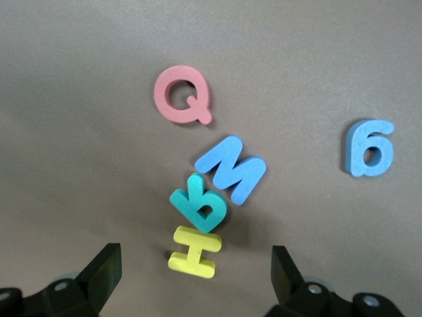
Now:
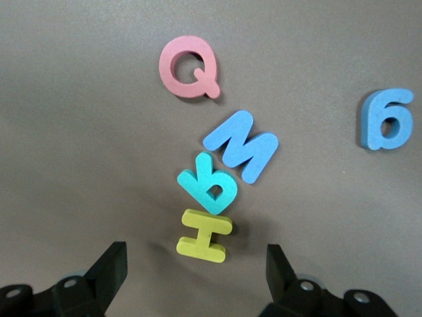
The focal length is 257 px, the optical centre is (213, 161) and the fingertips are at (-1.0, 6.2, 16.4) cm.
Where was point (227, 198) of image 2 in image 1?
[217, 217]
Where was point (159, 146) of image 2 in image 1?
[153, 166]
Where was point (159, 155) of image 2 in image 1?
[153, 174]
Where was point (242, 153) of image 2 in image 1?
[232, 176]
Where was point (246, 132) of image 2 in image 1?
[235, 157]
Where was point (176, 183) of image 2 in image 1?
[169, 201]
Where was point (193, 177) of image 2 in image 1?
[185, 197]
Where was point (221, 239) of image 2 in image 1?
[211, 256]
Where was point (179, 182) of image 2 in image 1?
[171, 202]
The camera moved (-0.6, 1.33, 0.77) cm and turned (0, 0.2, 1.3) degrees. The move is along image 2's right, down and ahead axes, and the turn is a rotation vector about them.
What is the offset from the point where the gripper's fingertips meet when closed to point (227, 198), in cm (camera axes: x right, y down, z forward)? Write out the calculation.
In image 1: (217, 217)
Lens distortion: small
Without the rotation = (217, 217) rotated by (0, -0.2, -1.3) degrees = (217, 217)
Disparity in y = 217 - 198 = 19 px
Pixels from centre = 217 - 161 = 56 px
Depth = (focal length * move down - pixels from centre * move ahead) / disparity = (257 * 1.33 - 56 * 0.77) / 19 = (341.81 - 43.12) / 19 = 298.69 / 19 = 15.7 cm
Right of the camera = (x - centre x) * depth / focal length = (227 - 213) * 15.7 / 257 = 0.9 cm
Down from the camera = (y - centre y) * depth / focal length = (198 - 161) * 15.7 / 257 = 2.3 cm
Offset = (right, down, depth) - fingertips = (0.9, 2.3, 15.7) - (-1.0, 6.2, 16.4) = (1.9, -3.9, -0.7) cm
Would closing now pinch that exact spot? no
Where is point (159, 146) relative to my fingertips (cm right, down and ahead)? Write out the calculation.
In image 1: (153, 166)
Lens distortion: small
Without the rotation = (153, 166) rotated by (0, -0.2, -1.3) degrees = (152, 167)
Disparity in y = 167 - 146 = 21 px
Pixels from centre = 167 - 161 = 6 px
Depth = (focal length * move down - pixels from centre * move ahead) / disparity = (257 * 1.33 - 6 * 0.77) / 21 = (341.81 - 4.62) / 21 = 337.19 / 21 = 16.1 cm
Right of the camera = (x - centre x) * depth / focal length = (159 - 213) * 16.1 / 257 = -3.4 cm
Down from the camera = (y - centre y) * depth / focal length = (146 - 161) * 16.1 / 257 = -0.9 cm
Offset = (right, down, depth) - fingertips = (-3.4, -0.9, 16.1) - (-1.0, 6.2, 16.4) = (-2.4, -7.1, -0.3) cm
Would closing now pinch that exact spot? no
